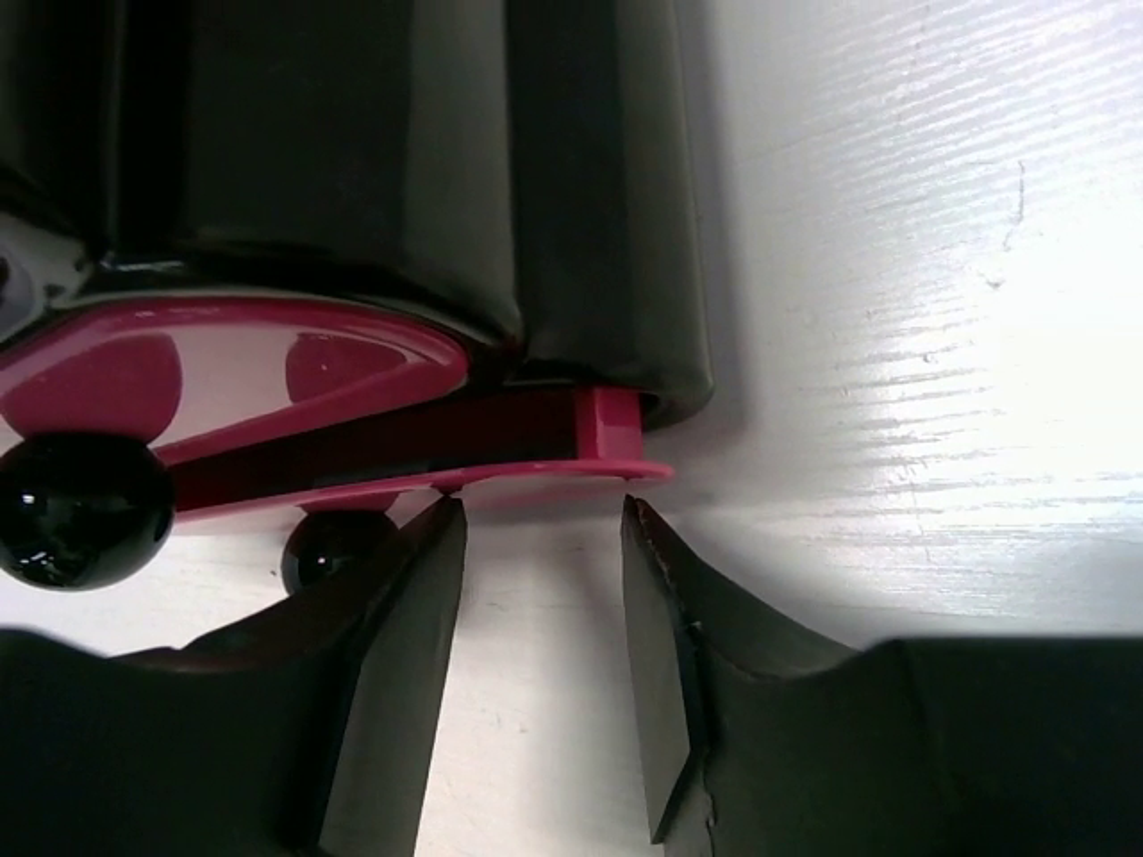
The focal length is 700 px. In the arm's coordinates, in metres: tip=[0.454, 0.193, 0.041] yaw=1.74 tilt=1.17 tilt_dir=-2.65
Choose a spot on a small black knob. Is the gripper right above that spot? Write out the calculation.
Small black knob: pixel (84, 499)
Spot straight below the gripper: (614, 523)
Gap right in the image ≈ -0.047 m
Gap up in the image ≈ 0.001 m
Image right, in the arm's axes = (cos(yaw), sin(yaw)) = (cos(1.74), sin(1.74)) = (-0.168, 0.986)
Image up, in the arm's axes = (-sin(yaw), cos(yaw)) = (-0.986, -0.168)
Move = gap right × image right + gap up × image up = -0.047 × (-0.168, 0.986) + 0.001 × (-0.986, -0.168) = (0.007, -0.047) m
New position = tip + move = (0.454, 0.193) + (0.007, -0.047) = (0.461, 0.146) m
Distance to move = √(0.007² + (-0.047)²) = 0.048 m
Lined up (within 0.02 m)? 0.048 ≥ 0.02, so no
